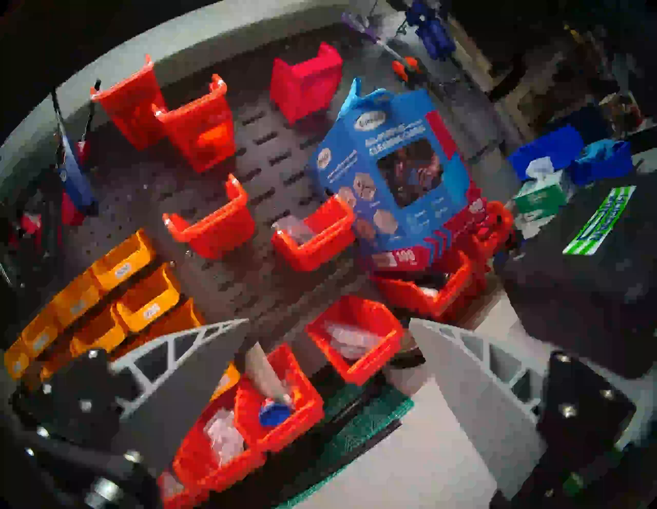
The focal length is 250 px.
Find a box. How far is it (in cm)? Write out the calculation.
Position in the image: (388, 156)
Endpoints: (346, 101), (442, 253)
Size in the image = √((442 - 346)² + (253 - 101)²) = 180 px
Real size ≈ 26.1 cm
Depth = focal length · real size / size in the image = 250 · 26.1 / 180 = 36.2 cm
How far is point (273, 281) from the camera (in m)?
0.47
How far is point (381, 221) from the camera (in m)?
0.36
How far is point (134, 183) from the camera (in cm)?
41.6
